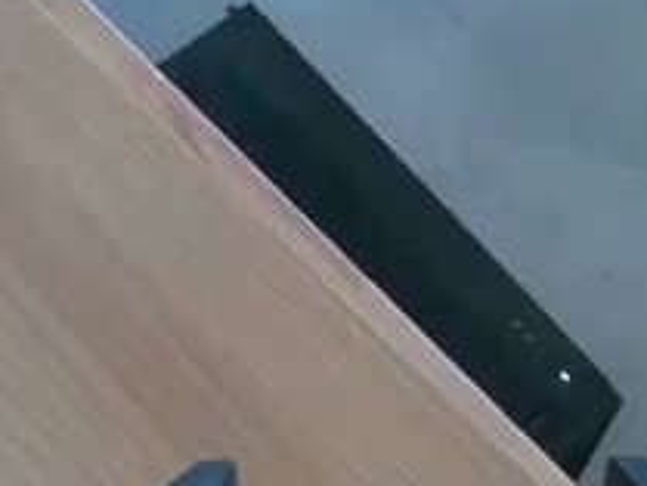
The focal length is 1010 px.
Depth estimate for the surface at column 552, row 174, please.
Around 136.5cm
Which lies at a shorter distance from the camera: the surface at column 221, row 258 or the surface at column 171, row 10?
The surface at column 221, row 258
Which object lies further away from the lens, the surface at column 60, row 184 or the surface at column 506, row 60?
The surface at column 506, row 60
Estimate the distance between the camera and the surface at column 181, row 332.
Around 26.6cm
How much distance separates the camera from the surface at column 137, row 82?
Around 29.0cm
Measure how far the surface at column 552, row 174 and the surface at column 171, row 10 are from each other.
Around 55.8cm
